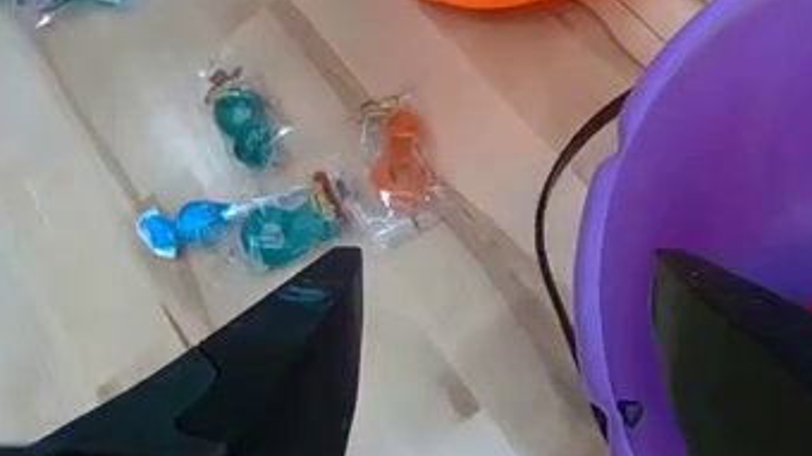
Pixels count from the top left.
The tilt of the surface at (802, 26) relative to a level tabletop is 81 degrees.
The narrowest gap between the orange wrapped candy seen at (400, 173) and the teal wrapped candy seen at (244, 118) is 4.5 centimetres.
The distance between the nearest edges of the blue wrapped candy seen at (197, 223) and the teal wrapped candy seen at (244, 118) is 2.0 centimetres.
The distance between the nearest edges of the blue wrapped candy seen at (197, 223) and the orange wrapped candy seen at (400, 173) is 5.7 centimetres.
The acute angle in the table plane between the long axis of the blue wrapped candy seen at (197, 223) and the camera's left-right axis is 3 degrees.
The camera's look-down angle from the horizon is 66 degrees.
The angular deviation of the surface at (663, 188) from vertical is 9 degrees.
